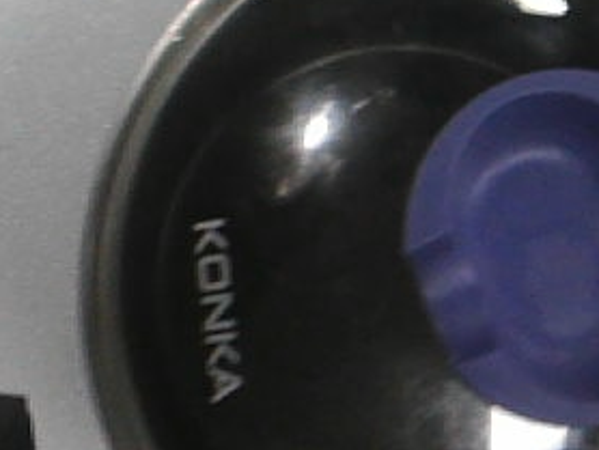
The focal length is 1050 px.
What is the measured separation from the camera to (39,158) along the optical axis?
12.12 inches

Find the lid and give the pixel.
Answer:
(296,324)

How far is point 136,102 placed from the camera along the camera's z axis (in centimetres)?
21.6

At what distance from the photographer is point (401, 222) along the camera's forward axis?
8.34 inches

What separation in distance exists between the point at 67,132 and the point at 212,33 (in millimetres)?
105

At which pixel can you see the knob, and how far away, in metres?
(574,278), 0.186 metres

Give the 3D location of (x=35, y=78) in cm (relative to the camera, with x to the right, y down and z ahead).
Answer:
(-7.6, -4.2, 31.1)

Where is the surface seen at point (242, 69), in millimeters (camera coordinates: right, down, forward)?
(-12, -32, 219)

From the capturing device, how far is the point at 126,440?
215 mm

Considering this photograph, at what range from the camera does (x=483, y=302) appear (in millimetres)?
181

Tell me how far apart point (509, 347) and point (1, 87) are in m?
0.187

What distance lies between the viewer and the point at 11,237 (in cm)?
30.4

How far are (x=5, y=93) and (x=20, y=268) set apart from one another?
5.0cm

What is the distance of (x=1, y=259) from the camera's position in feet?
0.995

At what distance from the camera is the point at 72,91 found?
12.26 inches

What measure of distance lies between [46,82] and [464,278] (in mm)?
172
